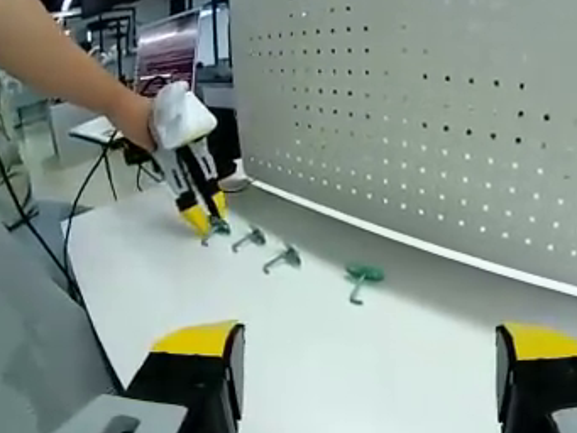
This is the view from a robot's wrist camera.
The point at (481, 350) — depth? Answer in a sentence.

The camera is 258 mm from the point at (481, 350).

How far away from the viewer does the hooks at (361, 279) sit? Tell me briefly.

About 371 mm from the camera.

For this photo, is the point at (400, 134) or the point at (508, 83) closer to the camera? Answer in a sentence.

The point at (508, 83) is nearer.

How far is the point at (540, 305) from me, looking through this camera? Answer in a sentence.

It's about 283 mm away.

